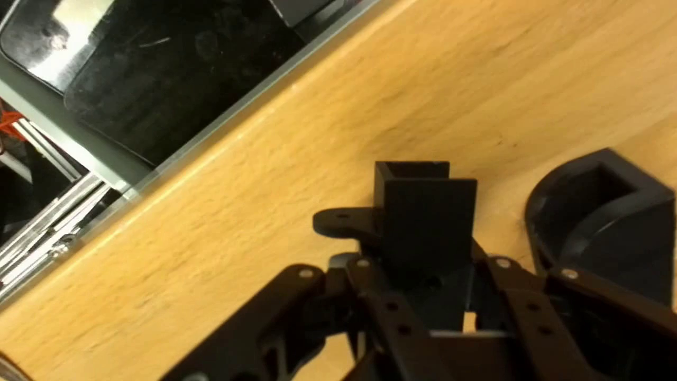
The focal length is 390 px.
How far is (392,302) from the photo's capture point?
0.323 feet

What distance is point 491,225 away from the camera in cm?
20.9

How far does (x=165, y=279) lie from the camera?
222mm

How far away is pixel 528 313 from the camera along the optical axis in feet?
0.311

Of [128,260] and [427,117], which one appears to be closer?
[427,117]

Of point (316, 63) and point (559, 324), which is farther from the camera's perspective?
point (316, 63)

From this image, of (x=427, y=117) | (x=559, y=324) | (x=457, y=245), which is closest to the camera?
(x=559, y=324)

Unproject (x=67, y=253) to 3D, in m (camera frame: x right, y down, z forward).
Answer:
(-0.161, 0.036, 0.230)

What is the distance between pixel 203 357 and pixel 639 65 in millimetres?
194

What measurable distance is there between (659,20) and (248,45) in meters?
0.221

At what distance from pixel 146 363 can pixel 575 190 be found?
276mm

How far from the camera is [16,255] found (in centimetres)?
49.9

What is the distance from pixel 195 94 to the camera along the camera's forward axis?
283 mm

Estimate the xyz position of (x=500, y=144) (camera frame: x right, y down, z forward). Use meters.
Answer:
(0.075, -0.022, 0.181)

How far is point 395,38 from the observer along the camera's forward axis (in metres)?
0.153

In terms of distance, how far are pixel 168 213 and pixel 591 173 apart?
0.206 meters

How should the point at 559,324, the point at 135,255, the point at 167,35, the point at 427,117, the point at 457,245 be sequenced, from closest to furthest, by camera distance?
the point at 559,324 → the point at 457,245 → the point at 427,117 → the point at 135,255 → the point at 167,35

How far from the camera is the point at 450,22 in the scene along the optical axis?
15.1 centimetres

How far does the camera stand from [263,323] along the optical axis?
0.317ft

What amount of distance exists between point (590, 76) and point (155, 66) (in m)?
0.259

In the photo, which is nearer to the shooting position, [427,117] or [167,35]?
[427,117]

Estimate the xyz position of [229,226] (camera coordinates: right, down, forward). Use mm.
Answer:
(-58, 18, 205)
